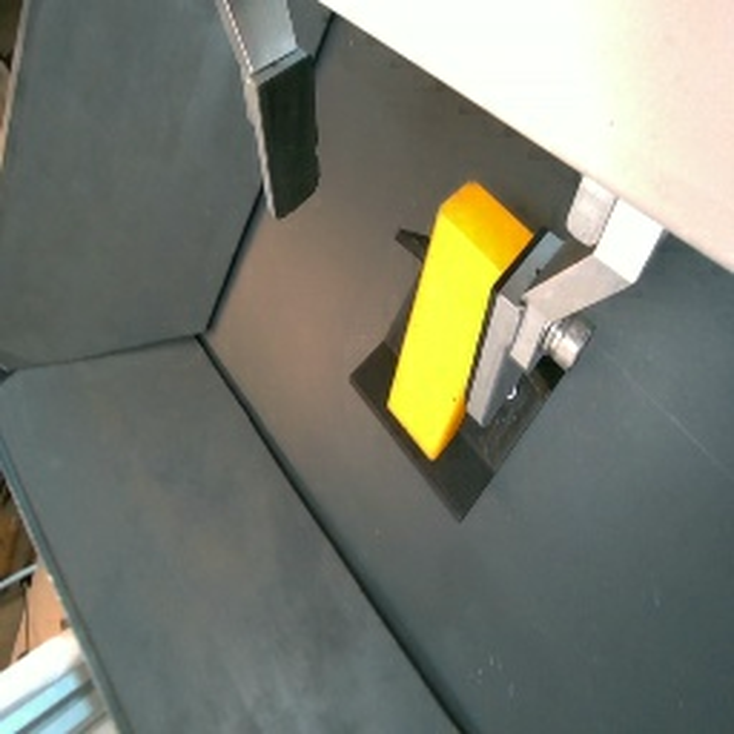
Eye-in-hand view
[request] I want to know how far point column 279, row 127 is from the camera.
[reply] Depth: 0.144 meters.
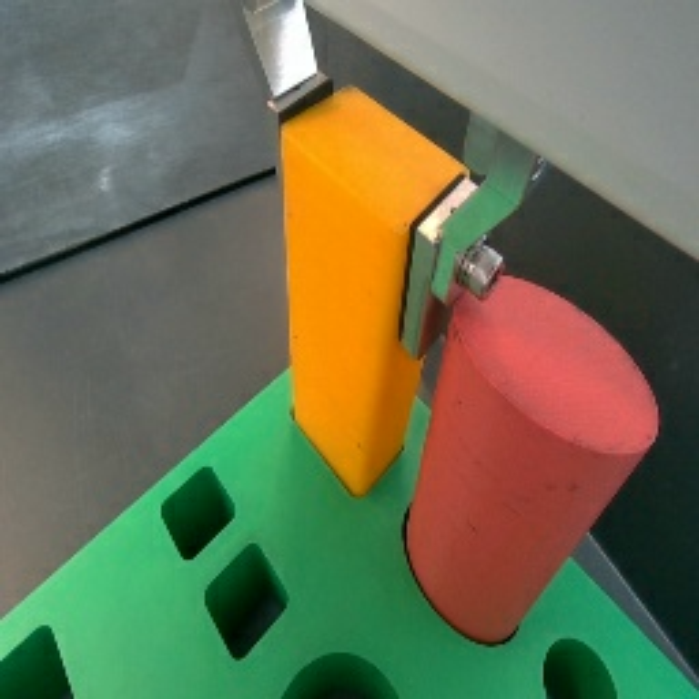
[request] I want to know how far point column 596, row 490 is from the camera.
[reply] Depth: 0.108 meters.
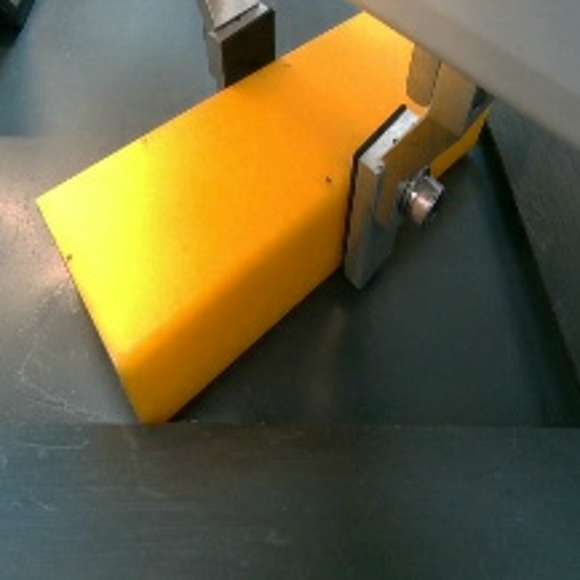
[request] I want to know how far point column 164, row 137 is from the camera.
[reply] Depth: 0.117 meters.
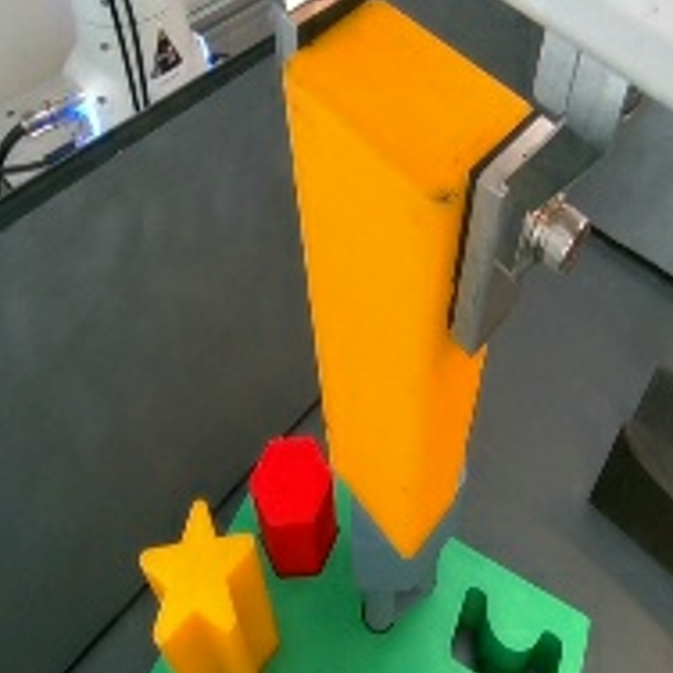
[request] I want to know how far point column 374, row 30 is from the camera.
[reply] Depth: 0.134 meters.
